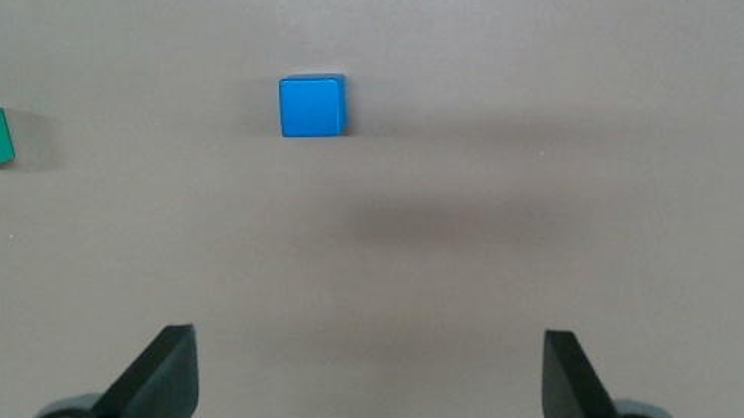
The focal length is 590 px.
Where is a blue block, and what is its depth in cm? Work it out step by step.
Location: (310, 98)
Opposite edges: (281, 106), (345, 106)
Apparent size = 345 - 281 = 64 px
Actual size: about 5.4 cm
Depth = focal length * actual size / apparent size = 590 * 5.4 / 64 = 49.8 cm
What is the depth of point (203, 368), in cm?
59.2
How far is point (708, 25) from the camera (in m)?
0.527
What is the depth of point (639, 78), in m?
0.536
